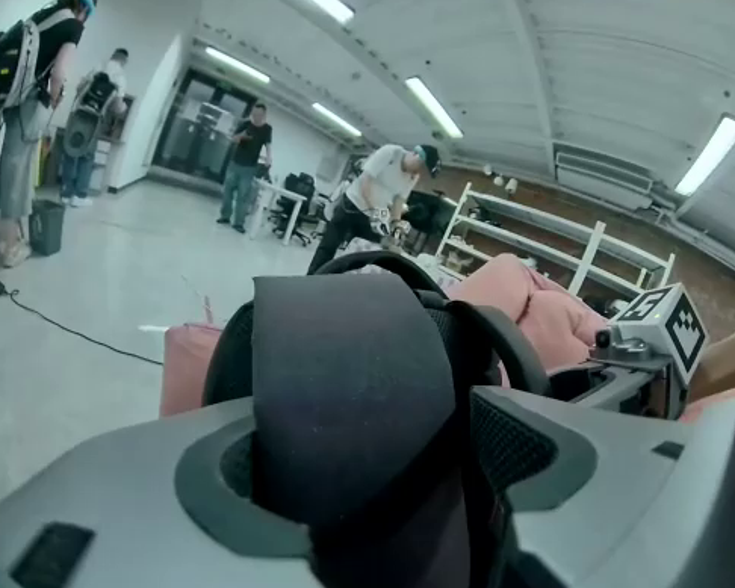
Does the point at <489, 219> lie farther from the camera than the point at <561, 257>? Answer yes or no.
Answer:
Yes
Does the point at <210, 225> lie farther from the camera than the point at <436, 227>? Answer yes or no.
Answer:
No
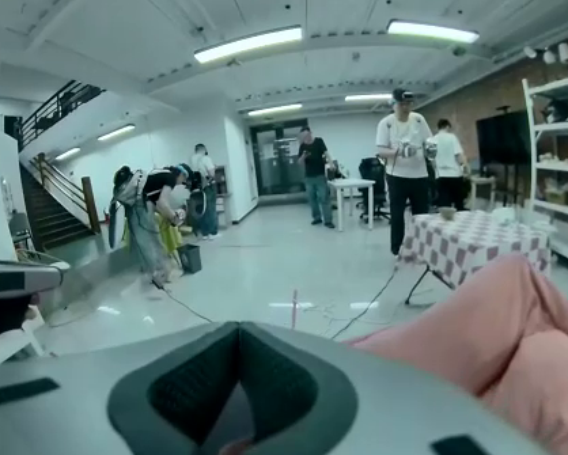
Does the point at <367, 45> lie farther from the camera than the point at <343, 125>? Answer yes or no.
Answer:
No
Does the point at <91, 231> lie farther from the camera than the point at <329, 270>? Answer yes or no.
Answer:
Yes
